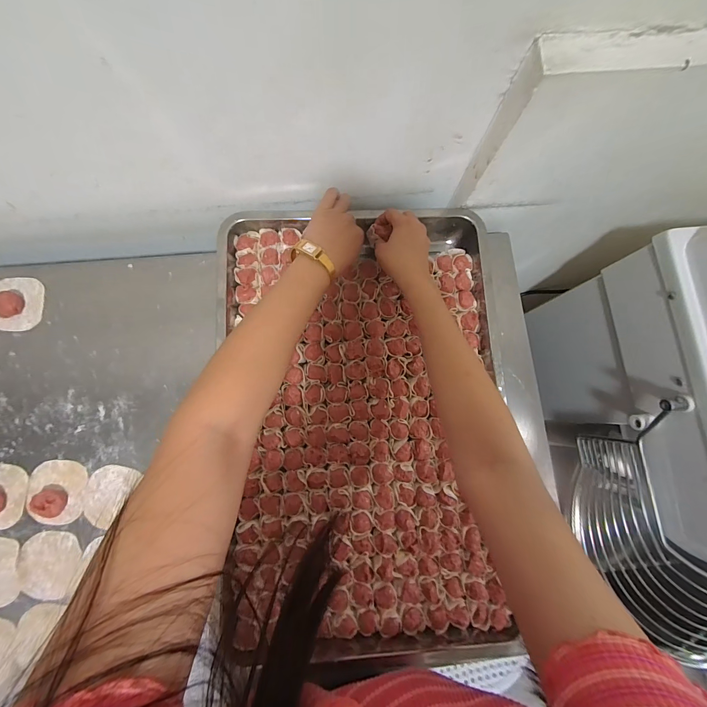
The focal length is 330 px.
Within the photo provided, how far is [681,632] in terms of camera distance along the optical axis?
569mm

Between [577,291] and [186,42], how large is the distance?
0.71m

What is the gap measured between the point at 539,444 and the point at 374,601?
0.32 m

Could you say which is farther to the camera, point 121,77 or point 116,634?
point 121,77

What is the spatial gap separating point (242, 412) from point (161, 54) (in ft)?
1.05

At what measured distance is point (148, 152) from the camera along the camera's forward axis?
1.245 feet

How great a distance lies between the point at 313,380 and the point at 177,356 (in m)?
0.21

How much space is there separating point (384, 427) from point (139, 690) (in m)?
0.34

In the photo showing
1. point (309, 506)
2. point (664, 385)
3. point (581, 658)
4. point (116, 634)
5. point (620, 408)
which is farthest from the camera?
point (620, 408)

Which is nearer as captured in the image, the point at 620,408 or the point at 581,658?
the point at 581,658

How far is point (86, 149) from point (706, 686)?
1.99 meters

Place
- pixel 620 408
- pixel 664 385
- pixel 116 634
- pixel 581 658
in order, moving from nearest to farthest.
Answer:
pixel 116 634 < pixel 581 658 < pixel 664 385 < pixel 620 408

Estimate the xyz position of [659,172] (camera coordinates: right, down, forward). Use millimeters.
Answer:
(429, -254, 458)

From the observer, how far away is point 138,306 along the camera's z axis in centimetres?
50.0

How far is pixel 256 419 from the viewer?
0.28 m

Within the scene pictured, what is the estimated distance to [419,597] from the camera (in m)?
0.41

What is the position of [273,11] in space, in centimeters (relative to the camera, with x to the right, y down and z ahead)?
(-6.6, -28.4, 27.1)

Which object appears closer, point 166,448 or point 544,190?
point 166,448

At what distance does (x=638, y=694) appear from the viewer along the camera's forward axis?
0.572 feet

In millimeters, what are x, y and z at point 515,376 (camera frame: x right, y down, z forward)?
(251, 35, 505)

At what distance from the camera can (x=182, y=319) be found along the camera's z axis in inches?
19.60

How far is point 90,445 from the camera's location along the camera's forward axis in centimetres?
46.5

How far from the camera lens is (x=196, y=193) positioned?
17.88 inches
